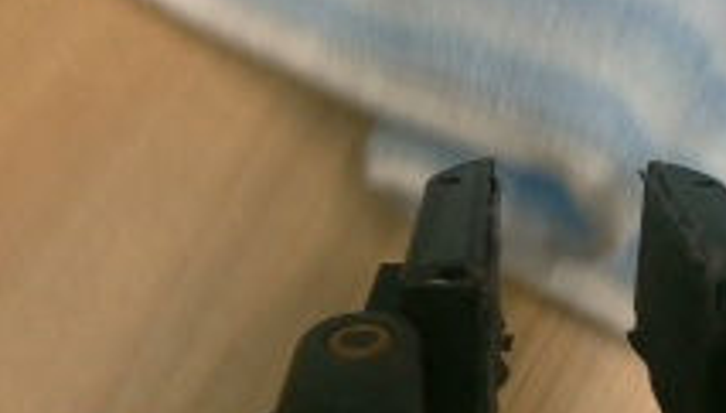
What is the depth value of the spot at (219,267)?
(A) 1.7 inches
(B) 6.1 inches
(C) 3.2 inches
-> (B)
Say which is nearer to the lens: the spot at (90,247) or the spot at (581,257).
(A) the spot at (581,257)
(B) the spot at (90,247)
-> (A)
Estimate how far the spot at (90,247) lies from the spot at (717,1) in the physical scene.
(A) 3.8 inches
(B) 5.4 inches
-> (B)
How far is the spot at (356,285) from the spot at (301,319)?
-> 0.5 inches
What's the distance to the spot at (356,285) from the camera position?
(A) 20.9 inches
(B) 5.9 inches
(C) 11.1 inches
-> (B)
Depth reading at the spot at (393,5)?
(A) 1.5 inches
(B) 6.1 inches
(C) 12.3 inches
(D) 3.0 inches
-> (B)
